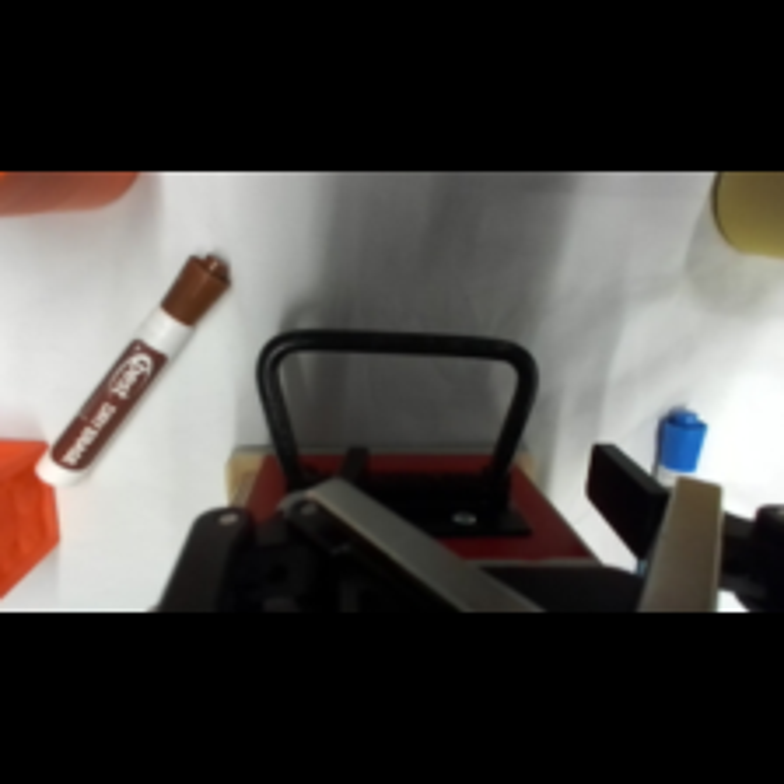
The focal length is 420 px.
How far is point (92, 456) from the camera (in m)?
0.193
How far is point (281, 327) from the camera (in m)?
0.196
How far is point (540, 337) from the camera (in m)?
0.208
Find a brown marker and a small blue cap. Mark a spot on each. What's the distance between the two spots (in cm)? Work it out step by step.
Brown marker: pixel (201, 281), depth ≈ 17.5 cm
Small blue cap: pixel (684, 435), depth ≈ 21.8 cm
Difference in the image plane ≈ 24.0 cm
Depth difference = 21.8 - 17.5 = 4.3 cm
Straight-line distance = √(difference in the image plane² + depth difference²) = √(24.0² + 4.3²) = 24.4 cm
